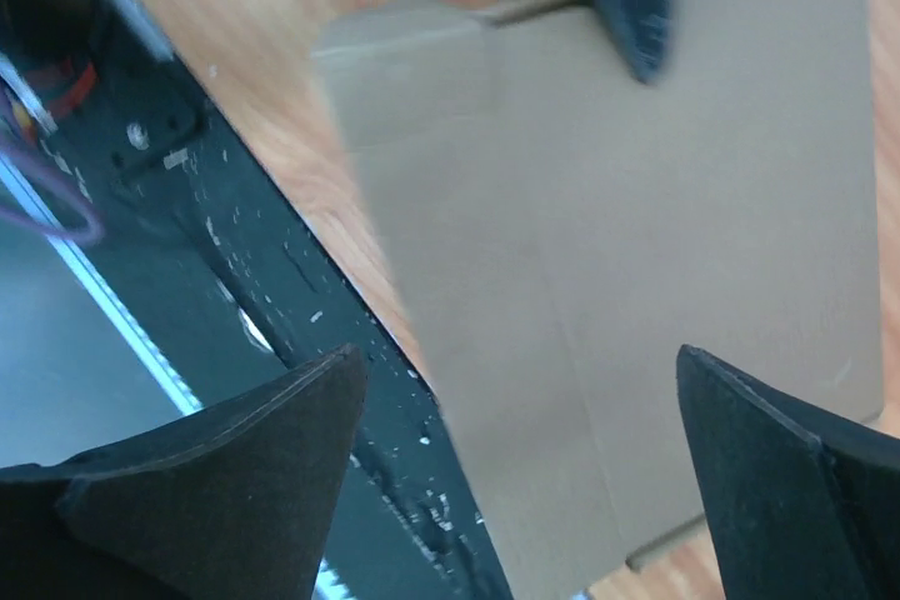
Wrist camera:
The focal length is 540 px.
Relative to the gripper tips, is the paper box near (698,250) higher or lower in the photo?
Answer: higher
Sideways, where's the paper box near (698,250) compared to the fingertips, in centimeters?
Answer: right by 8.3cm
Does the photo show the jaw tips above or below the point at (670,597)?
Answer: above
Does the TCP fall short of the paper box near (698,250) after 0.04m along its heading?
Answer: yes
